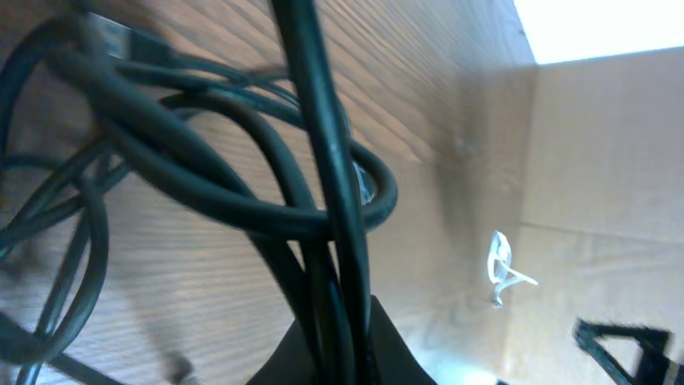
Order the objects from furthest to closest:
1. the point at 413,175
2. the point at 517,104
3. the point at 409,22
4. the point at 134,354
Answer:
the point at 517,104 > the point at 413,175 > the point at 409,22 > the point at 134,354

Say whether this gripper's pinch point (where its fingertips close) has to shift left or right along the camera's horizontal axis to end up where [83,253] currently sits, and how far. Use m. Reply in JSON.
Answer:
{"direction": "left", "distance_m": 0.099}

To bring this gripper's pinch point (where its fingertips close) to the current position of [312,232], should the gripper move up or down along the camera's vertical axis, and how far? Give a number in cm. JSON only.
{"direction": "up", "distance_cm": 2.6}

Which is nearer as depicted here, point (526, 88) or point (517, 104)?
point (517, 104)

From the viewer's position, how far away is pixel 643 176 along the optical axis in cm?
75.7

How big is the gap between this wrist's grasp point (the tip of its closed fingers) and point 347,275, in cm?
3.3

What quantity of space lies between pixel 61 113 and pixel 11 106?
1.3 centimetres

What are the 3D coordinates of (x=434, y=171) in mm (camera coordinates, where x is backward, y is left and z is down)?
(-402, -104, -24)

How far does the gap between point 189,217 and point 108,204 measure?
35 mm

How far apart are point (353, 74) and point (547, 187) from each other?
796mm

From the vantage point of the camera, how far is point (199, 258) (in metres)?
0.171

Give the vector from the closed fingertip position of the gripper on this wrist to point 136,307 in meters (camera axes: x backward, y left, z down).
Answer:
(-0.054, 0.089, 0.016)

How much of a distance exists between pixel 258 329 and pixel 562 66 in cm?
96.5

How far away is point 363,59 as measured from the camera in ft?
0.881

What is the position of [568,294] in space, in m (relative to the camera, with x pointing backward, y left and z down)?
(-0.835, -0.542, 0.247)

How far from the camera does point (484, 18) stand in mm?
506

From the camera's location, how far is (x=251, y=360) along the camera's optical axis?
0.671 ft

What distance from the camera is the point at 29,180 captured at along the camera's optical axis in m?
0.117

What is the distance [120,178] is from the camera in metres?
0.139

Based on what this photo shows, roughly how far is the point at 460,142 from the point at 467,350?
1.188ft

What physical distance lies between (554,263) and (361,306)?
95.1cm

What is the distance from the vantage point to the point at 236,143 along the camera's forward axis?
0.598 feet

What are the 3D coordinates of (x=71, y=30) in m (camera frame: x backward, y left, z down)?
(-0.121, 0.096, -0.057)

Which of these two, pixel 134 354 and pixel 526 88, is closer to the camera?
pixel 134 354

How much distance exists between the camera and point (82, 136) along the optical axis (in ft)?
0.420

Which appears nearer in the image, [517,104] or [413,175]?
[413,175]

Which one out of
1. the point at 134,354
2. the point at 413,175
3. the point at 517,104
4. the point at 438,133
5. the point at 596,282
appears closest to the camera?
the point at 134,354
